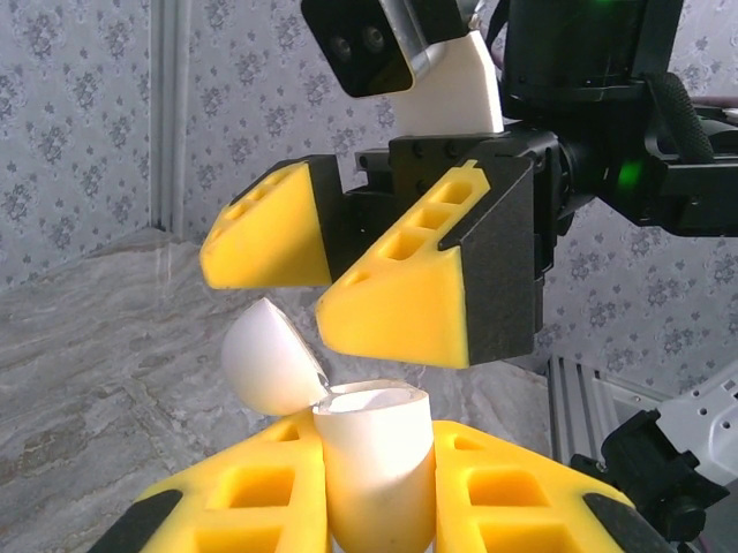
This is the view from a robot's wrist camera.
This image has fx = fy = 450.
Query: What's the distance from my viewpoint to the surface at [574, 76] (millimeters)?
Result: approx. 198 millimeters
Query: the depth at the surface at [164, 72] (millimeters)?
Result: approx. 708 millimeters
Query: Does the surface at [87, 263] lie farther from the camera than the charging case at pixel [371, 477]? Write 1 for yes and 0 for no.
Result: 1
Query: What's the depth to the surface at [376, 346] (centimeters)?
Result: approx. 11.8 centimeters
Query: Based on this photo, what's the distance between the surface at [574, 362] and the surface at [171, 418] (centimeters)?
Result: approx. 60.6 centimeters
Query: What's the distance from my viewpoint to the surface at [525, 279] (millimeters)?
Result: approx. 130 millimeters
